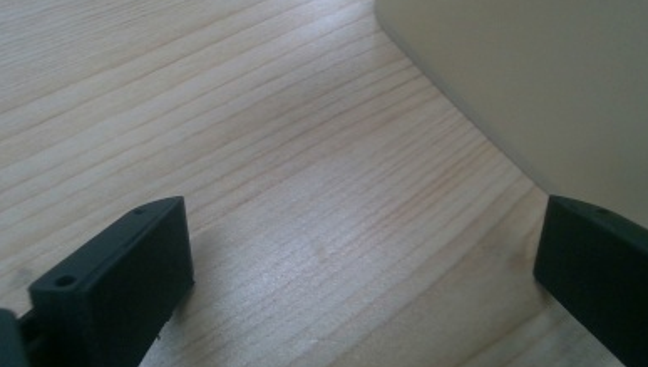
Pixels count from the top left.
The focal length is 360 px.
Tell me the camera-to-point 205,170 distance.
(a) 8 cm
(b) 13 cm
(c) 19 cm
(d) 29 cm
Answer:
b
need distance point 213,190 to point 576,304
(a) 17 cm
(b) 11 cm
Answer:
b
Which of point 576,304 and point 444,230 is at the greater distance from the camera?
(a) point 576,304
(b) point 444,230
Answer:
b
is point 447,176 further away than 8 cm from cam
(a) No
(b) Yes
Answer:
b
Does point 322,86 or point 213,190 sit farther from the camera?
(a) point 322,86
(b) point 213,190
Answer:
a
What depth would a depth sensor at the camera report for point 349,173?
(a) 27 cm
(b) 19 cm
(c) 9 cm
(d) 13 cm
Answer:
d
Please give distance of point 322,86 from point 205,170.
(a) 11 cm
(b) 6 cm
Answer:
b
